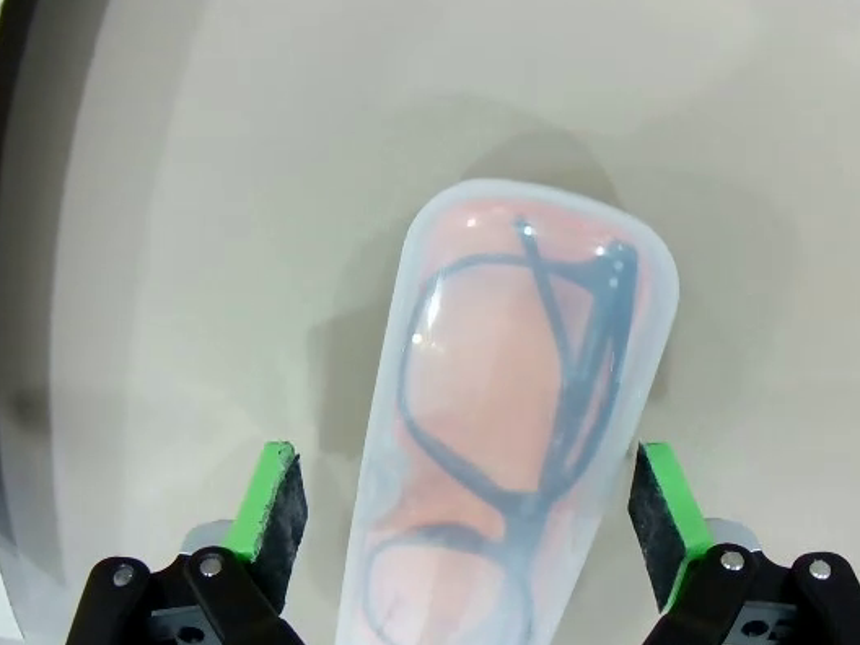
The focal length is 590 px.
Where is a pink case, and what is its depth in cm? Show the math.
Location: (520, 393)
Opposite edges: (370, 416), (619, 468)
Apparent size = √((619 − 370)² + (468 − 416)²) = 254 px
Actual size ≈ 6.9 cm
Depth = focal length × actual size / apparent size = 590 × 6.9 / 254 = 16.0 cm
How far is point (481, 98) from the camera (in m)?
0.14
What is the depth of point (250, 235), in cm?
14.4
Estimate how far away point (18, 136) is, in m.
0.13
